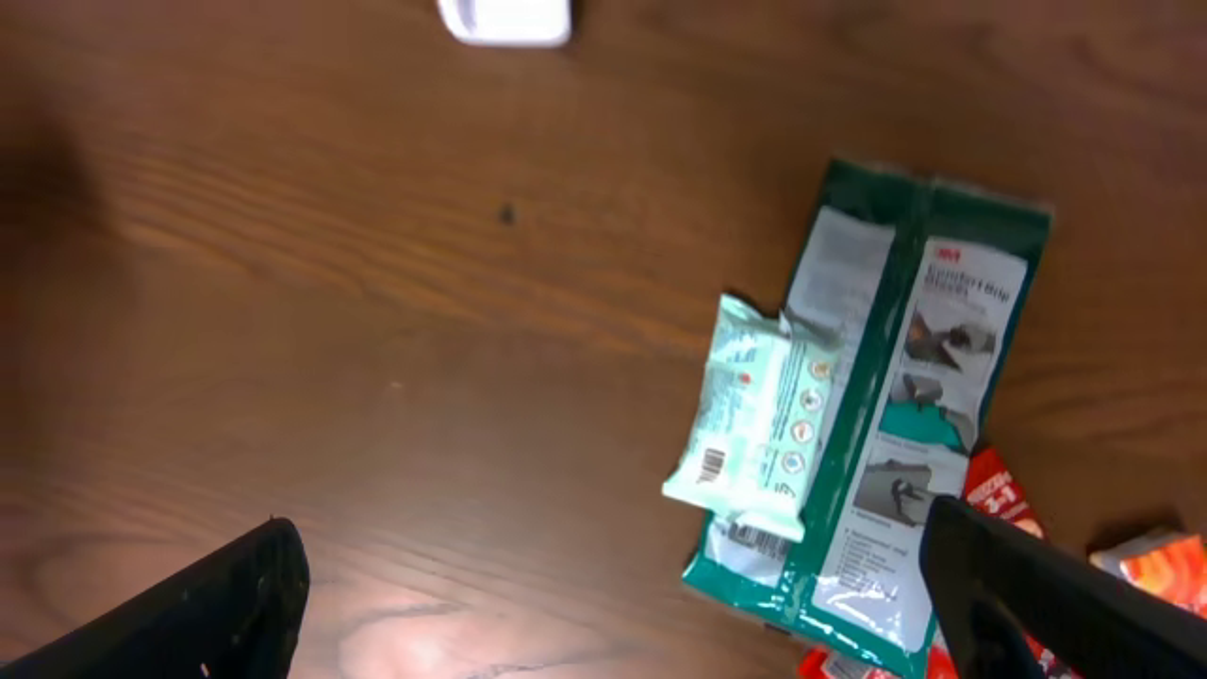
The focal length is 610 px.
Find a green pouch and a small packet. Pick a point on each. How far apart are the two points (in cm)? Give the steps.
Green pouch: pixel (919, 261), depth ≈ 38.4 cm
Small packet: pixel (744, 472), depth ≈ 36.2 cm
Offset across the image ≈ 17.3 cm
Depth offset = 38.4 − 36.2 = 2.2 cm
Total distance = √(offset across the image² + depth offset²) = √(17.3² + 2.2²) = 17.4 cm
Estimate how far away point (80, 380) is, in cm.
41.3
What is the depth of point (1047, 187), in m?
0.414
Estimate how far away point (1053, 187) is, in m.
0.414
